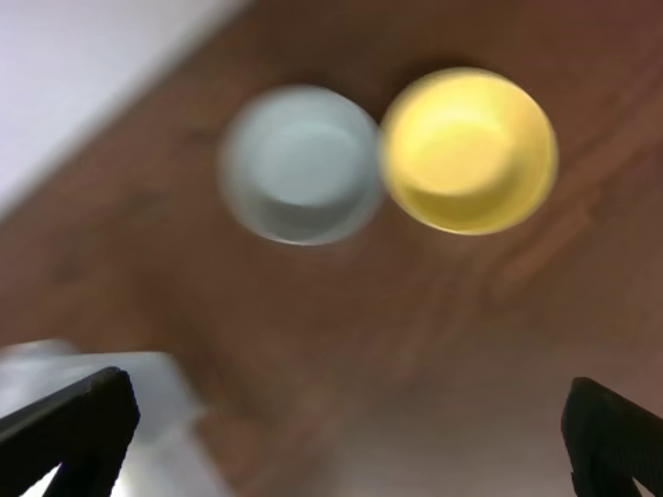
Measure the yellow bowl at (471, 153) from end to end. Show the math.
Real size ≈ 12.5 cm
Endpoints: (383, 151), (555, 151)
Size in pixels = 555 − 383 = 172 px
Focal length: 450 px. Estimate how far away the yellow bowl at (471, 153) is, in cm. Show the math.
Distance = focal length × real size ÷ size in pixels = 450 × 12.5 ÷ 172 = 32.7 cm
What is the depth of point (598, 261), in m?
0.331
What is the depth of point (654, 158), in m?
0.330
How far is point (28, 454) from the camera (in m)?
0.066
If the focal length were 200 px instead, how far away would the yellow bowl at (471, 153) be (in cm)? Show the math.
Distance = focal length × real size ÷ size in pixels = 200 × 12.5 ÷ 172 = 14.5 cm
